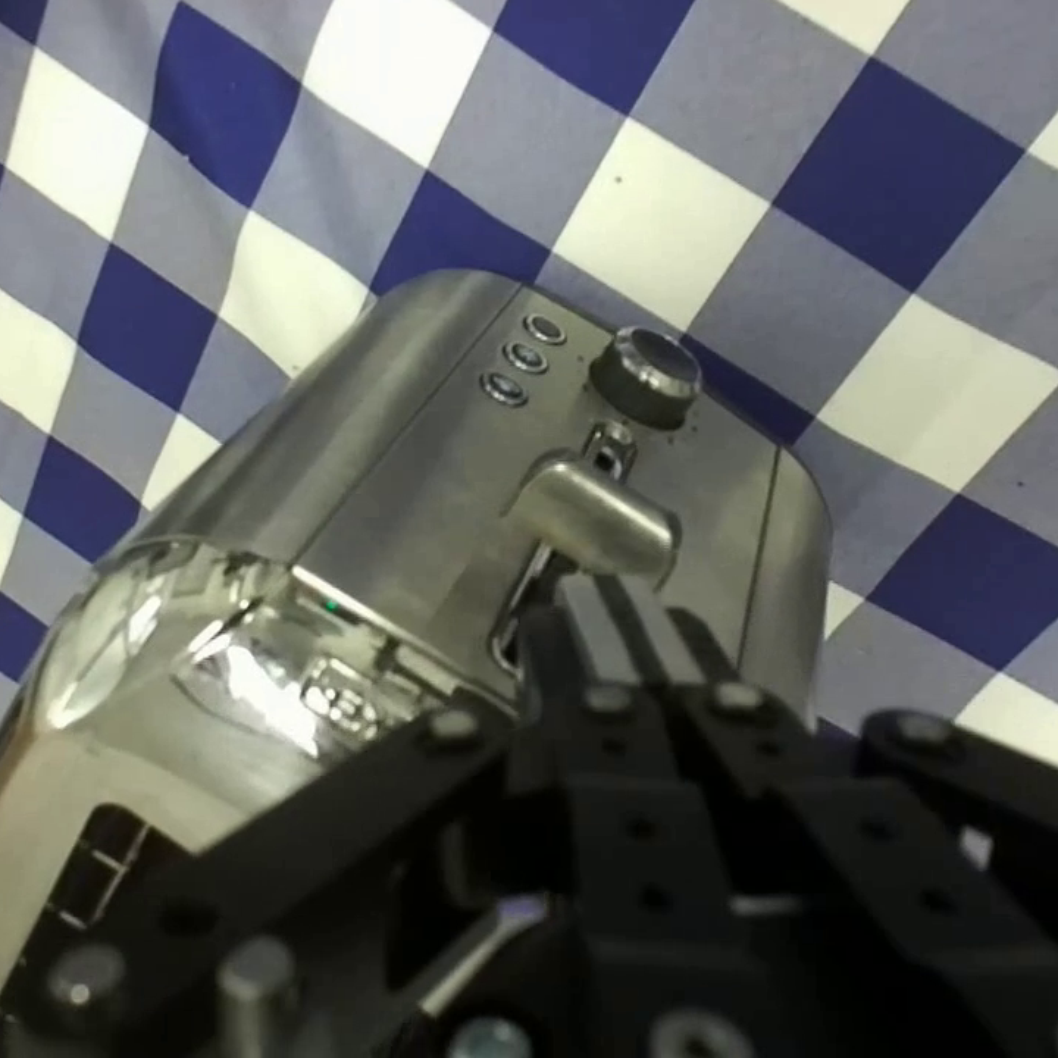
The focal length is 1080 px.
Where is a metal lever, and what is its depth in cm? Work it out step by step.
Pixel: (603, 519)
Edges: (525, 481), (671, 566)
Size in pixels = sqrt((671 - 525)^2 + (566 - 481)^2) = 169 px
Real size ≈ 3.5 cm
Depth = focal length * real size / size in pixels = 1080 * 3.5 / 169 = 22.4 cm
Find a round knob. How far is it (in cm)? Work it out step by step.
Pixel: (647, 378)
Edges: (603, 351), (691, 404)
Size in pixels = sqrt((691 - 603)^2 + (404 - 351)^2) = 103 px
Real size ≈ 2.5 cm
Depth = focal length * real size / size in pixels = 1080 * 2.5 / 103 = 26.2 cm
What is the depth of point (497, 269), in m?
0.324
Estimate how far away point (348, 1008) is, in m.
0.097
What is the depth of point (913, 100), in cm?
26.9
